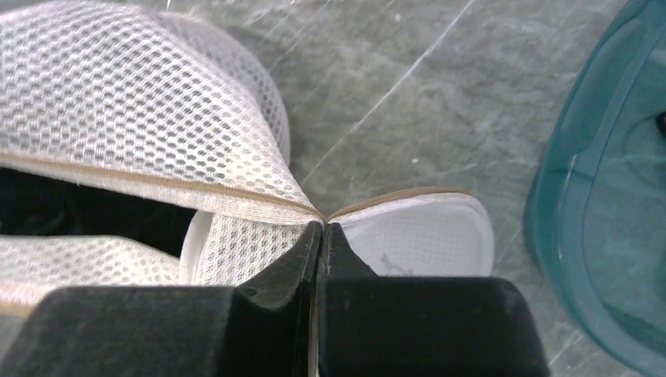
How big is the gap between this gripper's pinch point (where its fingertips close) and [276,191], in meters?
0.028

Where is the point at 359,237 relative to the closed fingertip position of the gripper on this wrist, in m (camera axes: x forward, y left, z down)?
(0.013, -0.015, 0.005)

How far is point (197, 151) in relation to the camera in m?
0.148

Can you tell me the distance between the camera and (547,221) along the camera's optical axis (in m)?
0.178

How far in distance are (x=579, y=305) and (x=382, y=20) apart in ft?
0.725

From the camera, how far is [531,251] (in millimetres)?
254

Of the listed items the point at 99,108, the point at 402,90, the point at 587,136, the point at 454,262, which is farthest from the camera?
the point at 402,90

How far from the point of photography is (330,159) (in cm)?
25.0

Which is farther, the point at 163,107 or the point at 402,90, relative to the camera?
the point at 402,90

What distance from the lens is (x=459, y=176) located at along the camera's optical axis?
254 millimetres

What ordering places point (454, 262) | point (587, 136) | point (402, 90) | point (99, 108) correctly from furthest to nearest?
point (402, 90) → point (454, 262) → point (587, 136) → point (99, 108)

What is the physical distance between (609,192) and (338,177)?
0.683 ft

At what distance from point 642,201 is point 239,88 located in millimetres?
302

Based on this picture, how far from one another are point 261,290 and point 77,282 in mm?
139

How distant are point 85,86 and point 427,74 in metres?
0.211

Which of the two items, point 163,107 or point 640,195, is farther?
point 640,195

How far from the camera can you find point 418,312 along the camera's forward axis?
0.104ft

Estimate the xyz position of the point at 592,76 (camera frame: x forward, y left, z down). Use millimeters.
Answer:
(186, -140, -61)

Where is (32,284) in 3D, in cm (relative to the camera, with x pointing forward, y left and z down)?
(15.5, 14.1, 4.5)

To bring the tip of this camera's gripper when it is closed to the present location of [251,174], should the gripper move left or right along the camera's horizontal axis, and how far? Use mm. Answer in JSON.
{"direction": "left", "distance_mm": 33}

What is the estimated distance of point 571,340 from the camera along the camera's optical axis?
25.4cm

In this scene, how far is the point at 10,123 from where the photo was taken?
0.144 metres

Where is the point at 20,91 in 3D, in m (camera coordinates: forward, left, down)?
(0.144, 0.136, -0.041)

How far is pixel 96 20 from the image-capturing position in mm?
152

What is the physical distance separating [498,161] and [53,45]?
0.270 metres

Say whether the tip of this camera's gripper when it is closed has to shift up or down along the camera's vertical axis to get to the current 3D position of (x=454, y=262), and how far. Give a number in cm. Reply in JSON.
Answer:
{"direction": "down", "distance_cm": 2.8}
